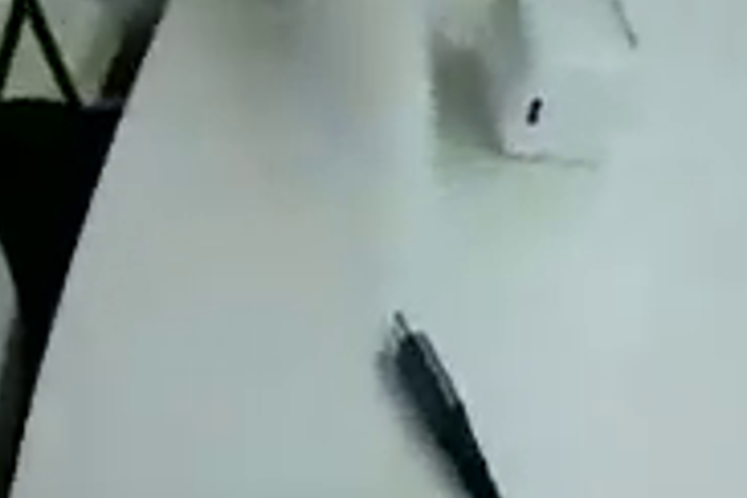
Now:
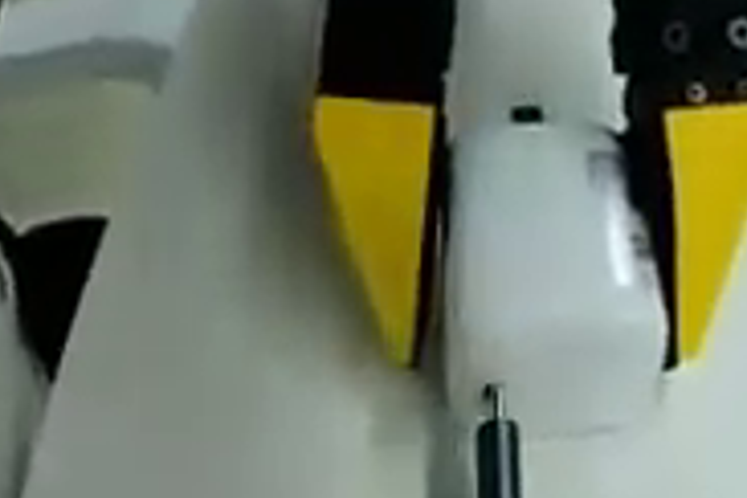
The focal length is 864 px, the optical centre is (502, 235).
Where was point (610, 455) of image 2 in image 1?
[552, 226]
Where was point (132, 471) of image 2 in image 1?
[190, 208]
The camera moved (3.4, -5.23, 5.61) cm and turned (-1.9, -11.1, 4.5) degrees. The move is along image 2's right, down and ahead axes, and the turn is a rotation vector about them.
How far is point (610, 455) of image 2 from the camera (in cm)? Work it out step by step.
In image 1: (552, 226)
Lens distortion: small
Without the rotation = (552, 226) rotated by (1.9, 11.1, -4.5) degrees = (722, 186)
Disparity in y = 186 − 455 = -269 px
Pixels from centre = 186 − 235 = -49 px
Depth = (focal length × move down − pixels from centre × move ahead) ÷ disparity = (864 × (-5.23) − (-49) × 5.61) ÷ (-269) = (-4518.72 − (-274.89)) ÷ (-269) = -4243.83 ÷ (-269) = 15.8 cm
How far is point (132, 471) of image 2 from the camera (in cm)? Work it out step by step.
In image 1: (190, 208)
Lens distortion: too large to triangulate
Depth by eye ≈ 14.5 cm
